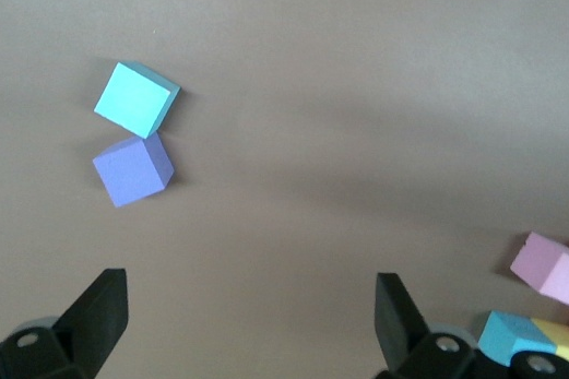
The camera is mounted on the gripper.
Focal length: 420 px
Can you tell me how I should move the hand, sideways, vertically and forward or back, to get to the light blue block seen at x=138, y=97?
A) 0.138 m to the right, 0.076 m up, 0.288 m forward
B) 0.138 m to the right, 0.076 m down, 0.288 m forward
C) 0.138 m to the left, 0.076 m up, 0.288 m forward
D) 0.138 m to the left, 0.076 m down, 0.288 m forward
Answer: C)
Question for the scene: gripper goes 0.7 m ahead in its facing direction — is the purple block seen at x=135, y=168 still beyond it?
A) No
B) Yes
Answer: A)
State the lateral offset of the purple block seen at x=135, y=168 with respect to the gripper tips.
A) 0.145 m to the right
B) 0.145 m to the left
Answer: B)
